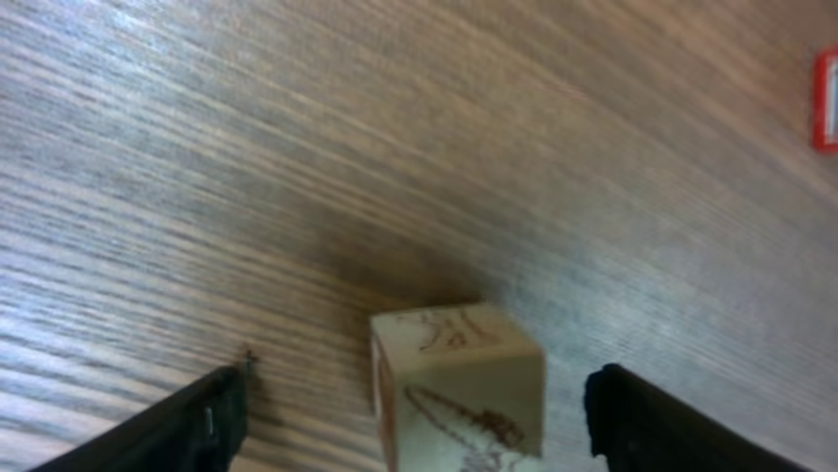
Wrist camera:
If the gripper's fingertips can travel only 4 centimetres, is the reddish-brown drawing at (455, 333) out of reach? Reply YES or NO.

NO

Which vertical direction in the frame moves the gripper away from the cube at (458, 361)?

down

